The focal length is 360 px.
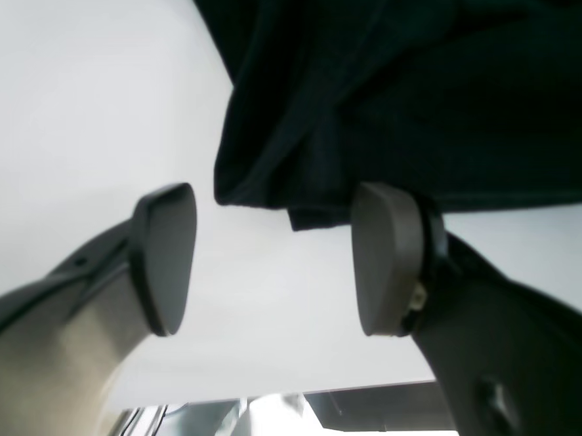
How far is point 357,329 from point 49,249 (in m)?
0.178

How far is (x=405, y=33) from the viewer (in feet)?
0.340

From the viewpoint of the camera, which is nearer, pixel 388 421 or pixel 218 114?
pixel 218 114

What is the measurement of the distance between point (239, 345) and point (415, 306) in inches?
5.68

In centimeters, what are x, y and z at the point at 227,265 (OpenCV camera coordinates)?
(-3.1, 2.3, 17.4)

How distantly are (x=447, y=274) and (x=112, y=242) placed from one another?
2.98 inches

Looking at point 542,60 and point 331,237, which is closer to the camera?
point 542,60

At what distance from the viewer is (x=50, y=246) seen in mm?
200

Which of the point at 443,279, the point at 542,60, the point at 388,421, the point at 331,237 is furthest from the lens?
the point at 388,421

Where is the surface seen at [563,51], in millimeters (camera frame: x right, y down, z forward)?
(79, -48, 105)

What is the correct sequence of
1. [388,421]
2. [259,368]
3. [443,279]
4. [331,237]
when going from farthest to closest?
[388,421] > [259,368] > [331,237] > [443,279]

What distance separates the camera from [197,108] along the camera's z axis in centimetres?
13.6

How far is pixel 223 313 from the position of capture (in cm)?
19.2

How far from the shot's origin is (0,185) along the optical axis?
0.184m

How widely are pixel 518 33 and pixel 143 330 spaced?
0.435ft

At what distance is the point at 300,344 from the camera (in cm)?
19.1

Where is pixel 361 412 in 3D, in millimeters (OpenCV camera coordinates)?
(133, 370, 666)

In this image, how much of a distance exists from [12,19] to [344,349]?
8.05 inches

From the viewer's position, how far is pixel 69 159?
0.164 meters

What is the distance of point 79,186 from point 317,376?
16.2cm

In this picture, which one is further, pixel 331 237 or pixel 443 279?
pixel 331 237

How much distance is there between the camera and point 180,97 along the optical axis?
0.443ft

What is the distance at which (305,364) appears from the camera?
0.654 ft
